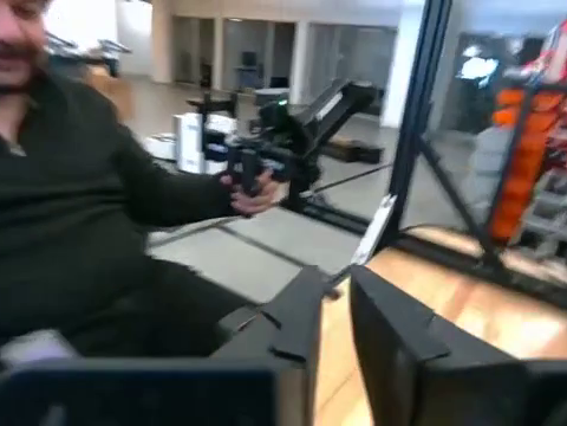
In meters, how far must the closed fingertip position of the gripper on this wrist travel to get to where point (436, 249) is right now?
0.695

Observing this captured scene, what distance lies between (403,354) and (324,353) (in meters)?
0.443

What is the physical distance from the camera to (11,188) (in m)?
0.424

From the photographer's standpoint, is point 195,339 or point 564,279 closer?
point 195,339

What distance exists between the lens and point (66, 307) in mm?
455

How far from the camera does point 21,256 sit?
42.6 cm

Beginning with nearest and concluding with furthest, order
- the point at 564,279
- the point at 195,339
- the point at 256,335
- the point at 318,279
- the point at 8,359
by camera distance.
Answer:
the point at 256,335 → the point at 318,279 → the point at 8,359 → the point at 195,339 → the point at 564,279

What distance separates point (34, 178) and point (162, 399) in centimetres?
49.7

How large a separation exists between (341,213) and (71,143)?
543mm

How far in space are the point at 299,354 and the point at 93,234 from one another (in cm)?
50.9

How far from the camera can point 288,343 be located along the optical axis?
2.45 inches

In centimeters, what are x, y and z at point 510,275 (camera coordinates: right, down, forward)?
(39.6, 10.8, 65.1)

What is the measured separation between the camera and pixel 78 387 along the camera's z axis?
0.036 metres

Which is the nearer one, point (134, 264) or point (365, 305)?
point (365, 305)

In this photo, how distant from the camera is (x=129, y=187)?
62.0cm

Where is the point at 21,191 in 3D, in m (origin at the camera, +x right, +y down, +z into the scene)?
(-0.286, -0.024, 0.427)

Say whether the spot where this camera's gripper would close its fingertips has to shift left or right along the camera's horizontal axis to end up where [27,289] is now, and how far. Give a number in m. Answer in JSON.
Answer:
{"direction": "left", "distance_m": 0.294}

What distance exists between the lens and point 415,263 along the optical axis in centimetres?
70.6

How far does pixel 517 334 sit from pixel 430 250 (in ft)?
0.761

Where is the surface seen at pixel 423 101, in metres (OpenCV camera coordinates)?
(0.241, -0.192, 0.652)

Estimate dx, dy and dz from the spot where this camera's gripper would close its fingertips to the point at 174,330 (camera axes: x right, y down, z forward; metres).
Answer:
(-0.166, 0.144, 0.428)

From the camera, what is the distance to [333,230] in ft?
2.763

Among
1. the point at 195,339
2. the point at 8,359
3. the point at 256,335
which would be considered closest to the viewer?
the point at 256,335

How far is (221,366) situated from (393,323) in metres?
0.043

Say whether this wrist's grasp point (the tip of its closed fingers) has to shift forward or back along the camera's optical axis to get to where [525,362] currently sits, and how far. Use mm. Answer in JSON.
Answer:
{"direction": "back", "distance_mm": 73}

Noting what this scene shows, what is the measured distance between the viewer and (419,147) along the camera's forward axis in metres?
0.688

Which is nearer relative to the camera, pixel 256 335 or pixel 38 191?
pixel 256 335
